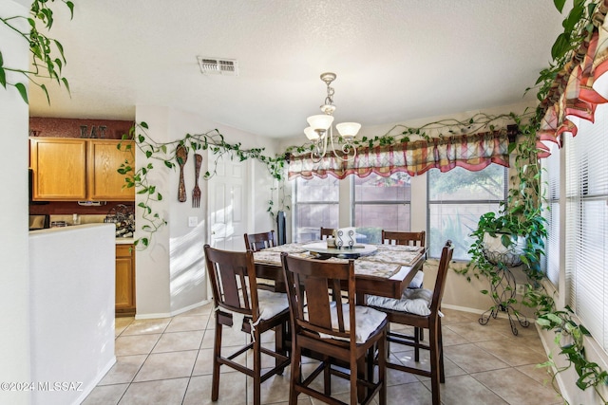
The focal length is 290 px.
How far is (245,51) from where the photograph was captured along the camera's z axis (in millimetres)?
2176

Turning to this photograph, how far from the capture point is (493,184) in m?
3.46

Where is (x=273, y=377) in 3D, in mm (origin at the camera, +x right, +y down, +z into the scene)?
(-238, 1349, 2244)

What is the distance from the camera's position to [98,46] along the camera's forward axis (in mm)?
2107

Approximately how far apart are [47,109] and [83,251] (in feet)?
8.81

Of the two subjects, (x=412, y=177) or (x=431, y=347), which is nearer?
(x=431, y=347)

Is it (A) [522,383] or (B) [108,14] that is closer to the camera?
(B) [108,14]

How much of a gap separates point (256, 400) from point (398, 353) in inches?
54.4

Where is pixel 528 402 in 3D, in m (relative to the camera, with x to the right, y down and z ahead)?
(1.49, 1.33, 1.93)

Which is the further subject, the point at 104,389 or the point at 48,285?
the point at 104,389

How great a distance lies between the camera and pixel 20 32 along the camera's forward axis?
1272 millimetres

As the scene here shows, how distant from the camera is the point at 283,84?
2.75 m

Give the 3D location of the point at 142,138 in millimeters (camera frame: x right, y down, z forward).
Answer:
(-1834, -736, 3312)

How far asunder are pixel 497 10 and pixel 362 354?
2.14 metres

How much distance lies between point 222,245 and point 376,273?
290cm

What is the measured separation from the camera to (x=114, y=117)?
3.78m

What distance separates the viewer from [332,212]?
4.64m

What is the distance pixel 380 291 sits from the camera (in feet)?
5.37

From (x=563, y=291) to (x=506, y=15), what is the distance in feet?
6.08

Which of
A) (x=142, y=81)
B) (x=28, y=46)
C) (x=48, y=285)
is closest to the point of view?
(x=28, y=46)

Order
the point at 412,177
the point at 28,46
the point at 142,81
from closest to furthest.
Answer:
the point at 28,46 < the point at 142,81 < the point at 412,177

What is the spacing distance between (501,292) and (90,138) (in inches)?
208

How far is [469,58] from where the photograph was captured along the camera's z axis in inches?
89.3
